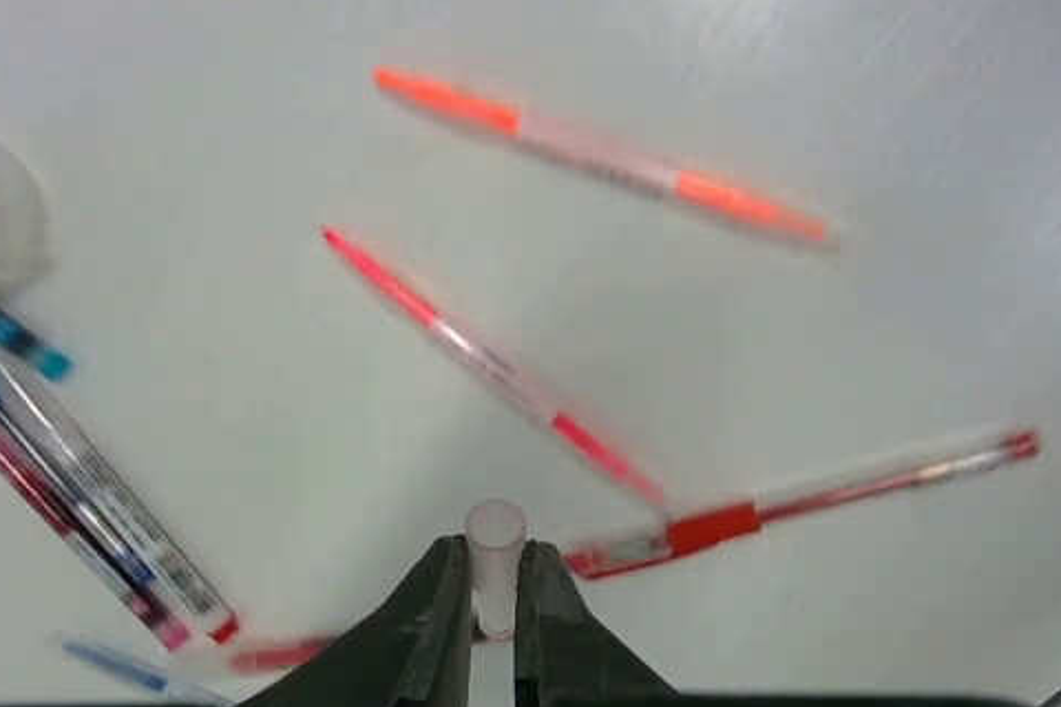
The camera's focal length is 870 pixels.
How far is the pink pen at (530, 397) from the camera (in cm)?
27.9
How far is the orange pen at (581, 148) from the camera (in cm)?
25.2
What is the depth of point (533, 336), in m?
0.272
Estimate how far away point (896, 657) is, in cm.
29.1
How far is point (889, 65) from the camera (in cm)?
23.0
